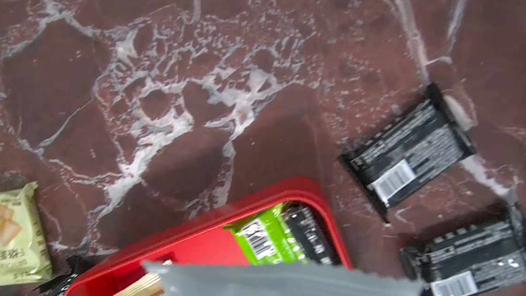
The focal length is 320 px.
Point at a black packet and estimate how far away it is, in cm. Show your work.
Pixel: (421, 144)
Endpoints: (388, 125), (431, 180)
Apparent size = √((431 − 388)² + (180 − 125)²) = 70 px
Physical size ≈ 4.5 cm
Depth = focal length × physical size ÷ apparent size = 320 × 4.5 ÷ 70 = 20.6 cm
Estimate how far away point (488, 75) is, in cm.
21.2
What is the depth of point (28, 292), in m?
0.276
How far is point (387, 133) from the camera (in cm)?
21.2
